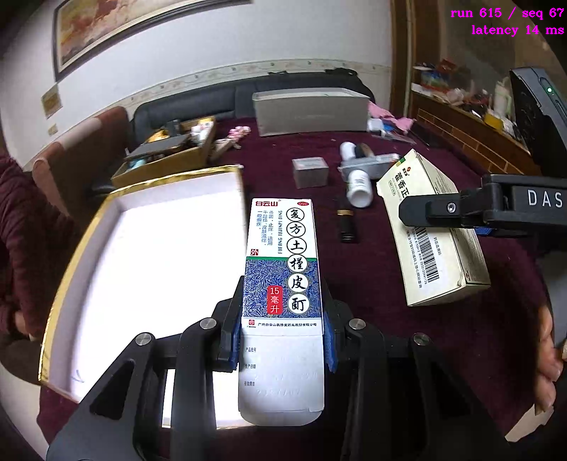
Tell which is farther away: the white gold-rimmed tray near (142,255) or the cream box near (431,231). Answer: The white gold-rimmed tray, it's more distant.
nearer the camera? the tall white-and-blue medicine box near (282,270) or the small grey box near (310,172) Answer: The tall white-and-blue medicine box.
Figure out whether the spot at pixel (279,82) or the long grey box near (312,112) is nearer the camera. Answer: The long grey box near (312,112) is nearer the lens.
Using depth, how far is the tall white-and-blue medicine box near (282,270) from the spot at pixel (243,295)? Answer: Best guess: 22 mm.
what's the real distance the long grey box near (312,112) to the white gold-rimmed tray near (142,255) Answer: Roughly 473 mm in a straight line.
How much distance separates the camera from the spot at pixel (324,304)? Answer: Close to 93 mm.
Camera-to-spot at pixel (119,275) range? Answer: Around 210 mm.
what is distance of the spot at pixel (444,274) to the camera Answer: Its depth is about 95 mm.
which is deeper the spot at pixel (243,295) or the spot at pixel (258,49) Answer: Farther: the spot at pixel (258,49)
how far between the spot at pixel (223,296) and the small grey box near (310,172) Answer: I'd say 210 mm.
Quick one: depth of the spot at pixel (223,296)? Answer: It's 195 mm away.
